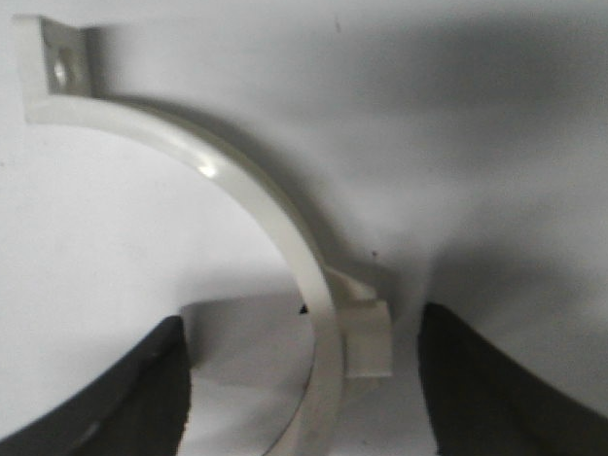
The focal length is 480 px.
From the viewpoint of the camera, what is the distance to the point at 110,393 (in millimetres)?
80

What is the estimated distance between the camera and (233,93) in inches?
4.43

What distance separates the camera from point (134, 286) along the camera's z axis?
124 mm

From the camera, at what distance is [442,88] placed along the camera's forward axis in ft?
0.38

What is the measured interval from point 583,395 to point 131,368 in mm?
117

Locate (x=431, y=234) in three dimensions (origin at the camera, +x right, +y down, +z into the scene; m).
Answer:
(0.032, 0.002, 0.122)

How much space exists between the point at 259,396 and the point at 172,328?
0.04 meters

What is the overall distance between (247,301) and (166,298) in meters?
0.02

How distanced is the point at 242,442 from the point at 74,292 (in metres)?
0.06

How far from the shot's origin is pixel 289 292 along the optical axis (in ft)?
0.41

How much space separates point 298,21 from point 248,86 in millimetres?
18

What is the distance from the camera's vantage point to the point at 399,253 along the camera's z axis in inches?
4.82

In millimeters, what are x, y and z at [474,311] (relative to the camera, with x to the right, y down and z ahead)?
(44, 22, 127)

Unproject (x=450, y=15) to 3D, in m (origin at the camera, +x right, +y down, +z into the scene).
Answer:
(0.034, -0.049, 0.111)

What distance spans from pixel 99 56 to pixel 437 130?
8.1 cm

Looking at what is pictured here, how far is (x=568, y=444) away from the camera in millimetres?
62

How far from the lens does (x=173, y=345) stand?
0.10 m

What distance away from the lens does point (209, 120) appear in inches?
4.48
